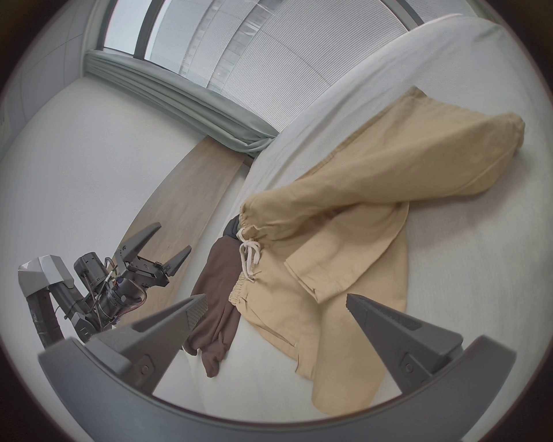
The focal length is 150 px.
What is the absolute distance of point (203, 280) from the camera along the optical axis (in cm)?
37.5

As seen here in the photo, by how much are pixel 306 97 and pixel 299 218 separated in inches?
45.02

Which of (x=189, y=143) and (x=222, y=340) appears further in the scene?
(x=189, y=143)

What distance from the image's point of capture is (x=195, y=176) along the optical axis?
0.93 m

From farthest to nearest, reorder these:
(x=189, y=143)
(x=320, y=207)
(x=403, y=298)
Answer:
1. (x=189, y=143)
2. (x=320, y=207)
3. (x=403, y=298)

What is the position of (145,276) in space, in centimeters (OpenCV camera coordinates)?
(-19.7, 8.3, 17.2)

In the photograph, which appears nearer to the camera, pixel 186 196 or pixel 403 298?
pixel 403 298

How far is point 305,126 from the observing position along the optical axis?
0.58m

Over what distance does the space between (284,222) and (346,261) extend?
95 millimetres

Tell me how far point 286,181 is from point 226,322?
38.0 centimetres

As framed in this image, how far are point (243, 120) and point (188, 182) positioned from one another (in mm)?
609

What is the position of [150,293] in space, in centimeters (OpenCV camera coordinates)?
(-62.5, 35.9, 56.1)

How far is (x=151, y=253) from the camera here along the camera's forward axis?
0.64 meters

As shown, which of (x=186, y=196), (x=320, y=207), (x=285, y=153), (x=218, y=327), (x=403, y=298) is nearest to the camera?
(x=403, y=298)

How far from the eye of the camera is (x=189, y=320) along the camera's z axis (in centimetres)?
6.8

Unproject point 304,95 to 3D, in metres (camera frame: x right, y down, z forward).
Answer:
(0.200, -0.902, 0.868)

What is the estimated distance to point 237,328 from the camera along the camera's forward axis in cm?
26.1

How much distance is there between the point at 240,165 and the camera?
116.7 centimetres

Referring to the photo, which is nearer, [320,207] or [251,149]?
[320,207]

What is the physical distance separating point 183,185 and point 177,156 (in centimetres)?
28.3

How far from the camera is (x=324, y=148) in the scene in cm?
32.6

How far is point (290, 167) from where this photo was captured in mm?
443

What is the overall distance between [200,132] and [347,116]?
3.990 feet
